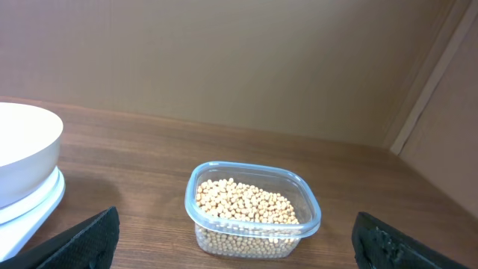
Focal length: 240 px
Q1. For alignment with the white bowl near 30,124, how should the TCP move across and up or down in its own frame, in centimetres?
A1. You'd move 27.9 cm to the left and 5.1 cm down.

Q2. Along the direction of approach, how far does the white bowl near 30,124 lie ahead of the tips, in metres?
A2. 0.225 m.

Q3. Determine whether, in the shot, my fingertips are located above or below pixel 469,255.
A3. The fingertips appear above pixel 469,255 in the shot.

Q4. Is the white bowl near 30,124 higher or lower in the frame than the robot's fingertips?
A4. In the frame, the white bowl near 30,124 appears higher than the robot's fingertips.

